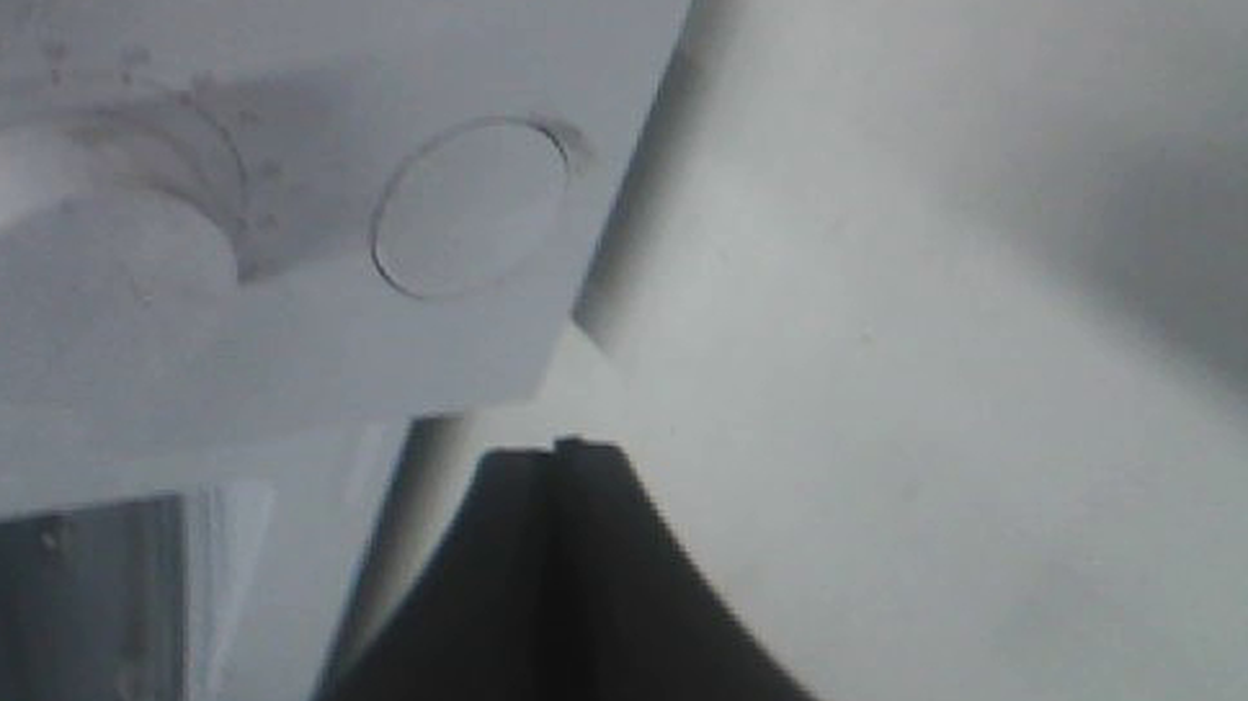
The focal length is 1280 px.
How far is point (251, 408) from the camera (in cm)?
20.9
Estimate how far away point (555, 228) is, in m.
0.220
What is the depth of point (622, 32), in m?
0.204
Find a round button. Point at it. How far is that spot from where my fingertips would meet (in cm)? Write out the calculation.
Where the fingertips would meet: at (548, 539), depth ≈ 12.0 cm
Round button: at (475, 204), depth ≈ 20.7 cm
Ahead = object depth − fingertip depth = 20.7 − 12.0 = 8.7 cm
Right of the fingertips ≈ -1.2 cm
Down from the fingertips ≈ -3.1 cm
Total distance = √(ahead² + right² + down²) = √(8.7² + (-1.2)² + (-3.1)²) = 9.3 cm
